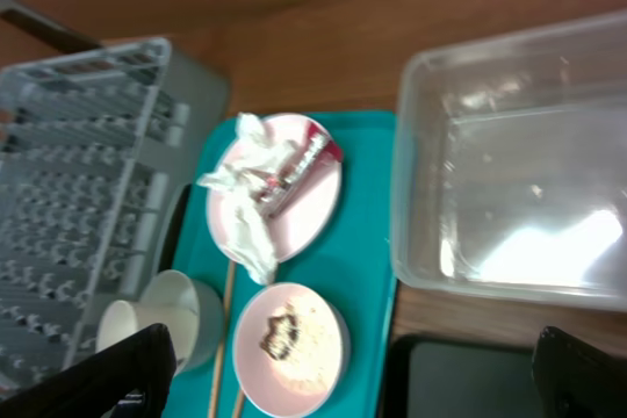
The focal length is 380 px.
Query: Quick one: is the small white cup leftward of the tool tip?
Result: yes
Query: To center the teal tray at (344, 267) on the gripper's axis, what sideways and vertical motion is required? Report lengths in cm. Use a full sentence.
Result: To line the gripper up with the teal tray at (344, 267) in its own frame, it should move 1.0 cm left and 15.3 cm down.
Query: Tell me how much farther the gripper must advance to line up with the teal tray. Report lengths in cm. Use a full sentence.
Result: Along the gripper's pointing direction, the teal tray lies ahead of the fingertips by 26.5 cm.
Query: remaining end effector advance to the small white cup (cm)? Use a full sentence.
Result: For the fingertips to be even with the small white cup, the arm must advance 23.7 cm.
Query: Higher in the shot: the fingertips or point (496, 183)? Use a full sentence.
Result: Point (496, 183) is higher in the shot.
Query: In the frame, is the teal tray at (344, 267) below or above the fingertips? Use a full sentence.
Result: In the frame, the teal tray at (344, 267) is above the fingertips.
